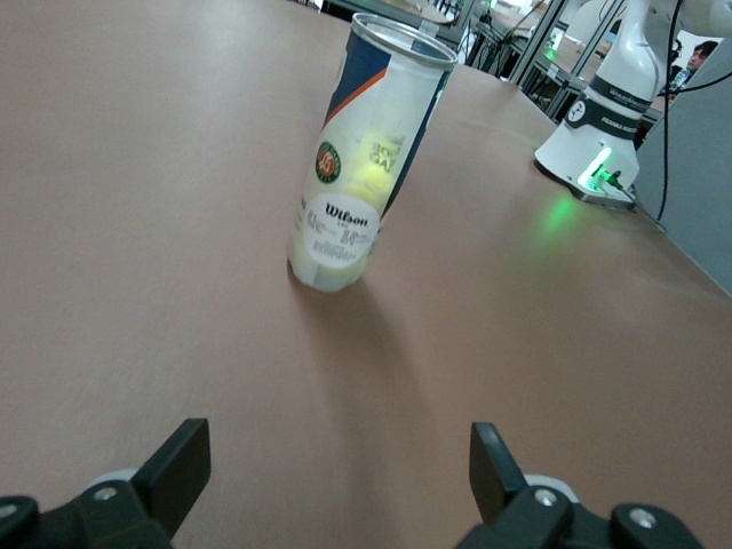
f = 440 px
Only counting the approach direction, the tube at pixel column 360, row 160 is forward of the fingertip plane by 16 centimetres.
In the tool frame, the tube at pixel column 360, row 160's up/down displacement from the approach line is 13 centimetres up.
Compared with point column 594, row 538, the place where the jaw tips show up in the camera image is higher.
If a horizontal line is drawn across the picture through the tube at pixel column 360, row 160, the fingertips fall below it.
